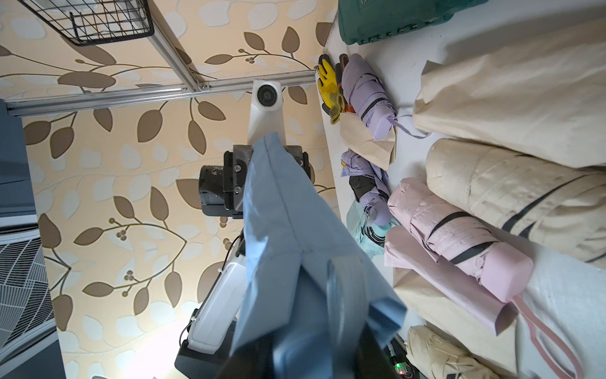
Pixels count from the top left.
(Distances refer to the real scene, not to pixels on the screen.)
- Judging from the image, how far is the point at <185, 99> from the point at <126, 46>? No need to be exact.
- 10 in
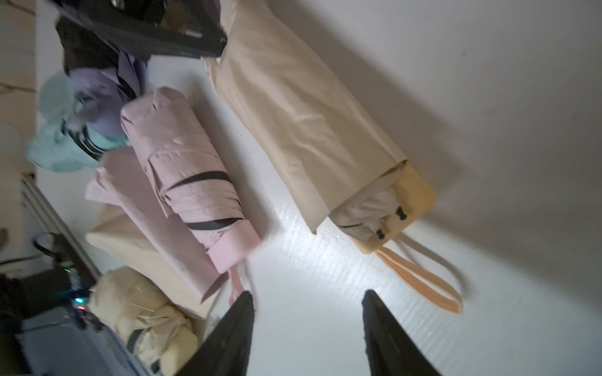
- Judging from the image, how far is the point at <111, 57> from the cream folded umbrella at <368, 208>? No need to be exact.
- 12 in
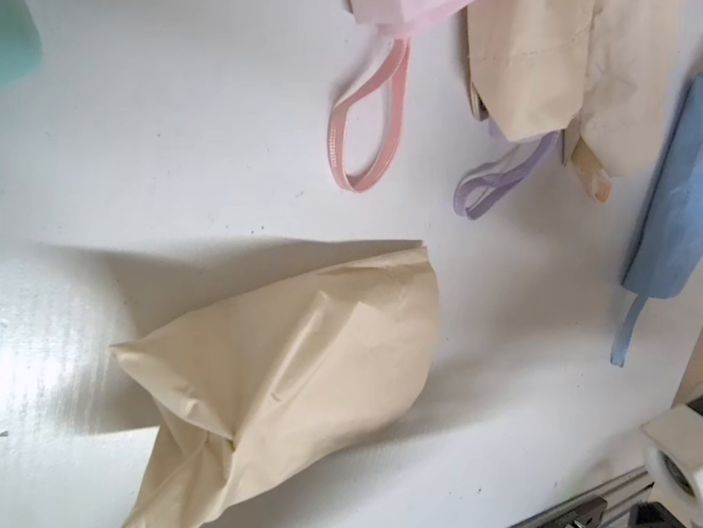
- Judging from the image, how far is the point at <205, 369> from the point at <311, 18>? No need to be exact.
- 5 in
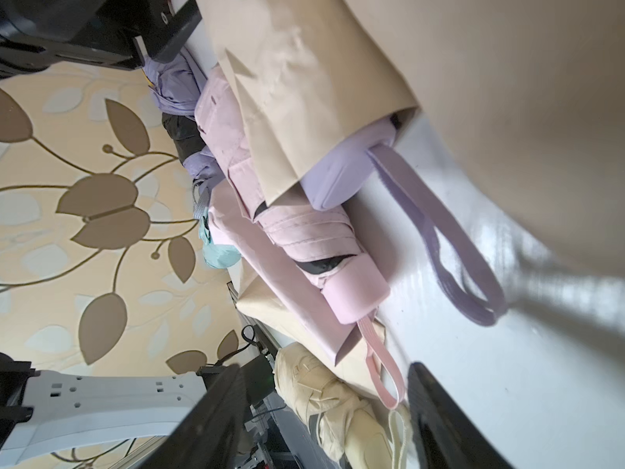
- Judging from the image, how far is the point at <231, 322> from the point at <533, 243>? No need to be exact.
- 33 in
